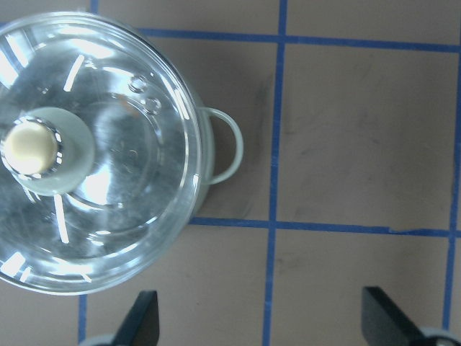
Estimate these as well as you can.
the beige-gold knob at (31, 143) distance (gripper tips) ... 195 mm
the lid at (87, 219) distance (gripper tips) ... 230 mm
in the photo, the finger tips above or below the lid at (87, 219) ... below
